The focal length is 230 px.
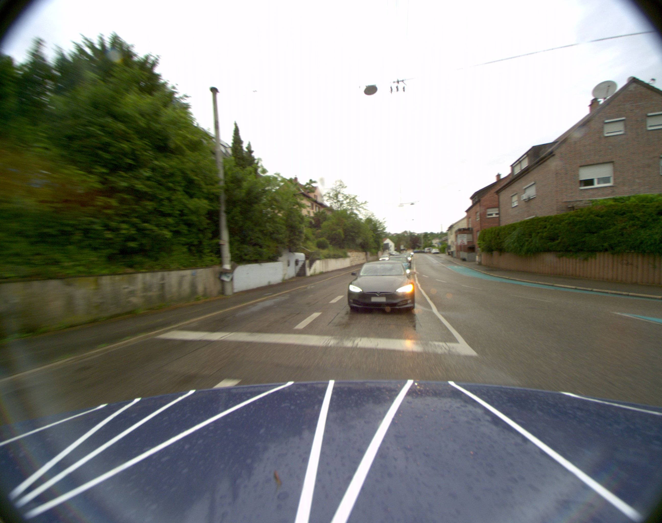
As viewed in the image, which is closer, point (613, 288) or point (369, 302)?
point (369, 302)

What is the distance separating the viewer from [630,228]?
1160 cm

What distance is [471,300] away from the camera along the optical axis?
358 inches

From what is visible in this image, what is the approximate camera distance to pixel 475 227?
36574 mm

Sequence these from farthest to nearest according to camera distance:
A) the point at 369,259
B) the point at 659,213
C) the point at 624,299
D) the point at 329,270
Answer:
the point at 369,259, the point at 329,270, the point at 659,213, the point at 624,299

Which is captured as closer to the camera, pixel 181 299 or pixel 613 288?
pixel 181 299

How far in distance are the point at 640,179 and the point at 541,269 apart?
8.59 m

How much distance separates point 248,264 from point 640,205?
22519 mm

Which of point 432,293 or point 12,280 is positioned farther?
point 432,293

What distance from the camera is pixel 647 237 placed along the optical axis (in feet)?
36.5

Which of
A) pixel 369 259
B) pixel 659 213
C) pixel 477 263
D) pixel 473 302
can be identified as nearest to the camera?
pixel 473 302

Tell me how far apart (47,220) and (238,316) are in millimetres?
5161

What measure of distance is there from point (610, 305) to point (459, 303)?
5.40 meters

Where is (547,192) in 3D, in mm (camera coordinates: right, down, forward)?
(16731, -5543, 18062)

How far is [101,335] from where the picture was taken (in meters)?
5.67

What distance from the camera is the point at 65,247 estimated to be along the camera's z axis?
6183 mm

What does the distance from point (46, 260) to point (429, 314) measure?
1011cm

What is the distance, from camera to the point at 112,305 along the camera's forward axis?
6647mm

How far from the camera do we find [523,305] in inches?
319

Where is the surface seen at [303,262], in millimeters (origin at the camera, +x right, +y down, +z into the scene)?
(-2762, -184, 22081)

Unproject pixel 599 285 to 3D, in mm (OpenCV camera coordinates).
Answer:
(14329, 1136, 12492)

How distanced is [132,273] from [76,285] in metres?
1.60

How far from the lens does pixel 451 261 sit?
1471 inches
